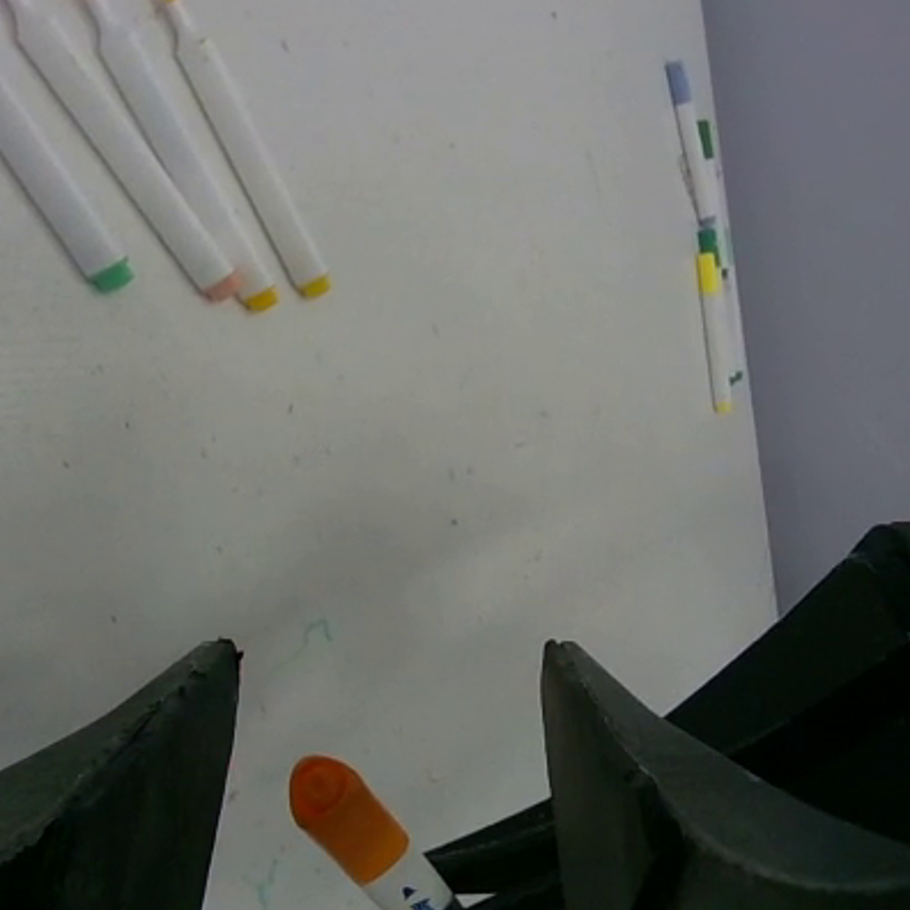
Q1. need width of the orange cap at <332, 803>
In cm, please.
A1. I'd put it at 1.2 centimeters.

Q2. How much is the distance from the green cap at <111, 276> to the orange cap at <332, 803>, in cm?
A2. It's about 17.9 centimeters.

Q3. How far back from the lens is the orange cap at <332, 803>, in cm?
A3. Around 14.6 centimeters.

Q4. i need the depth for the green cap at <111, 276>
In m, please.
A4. 0.258 meters.

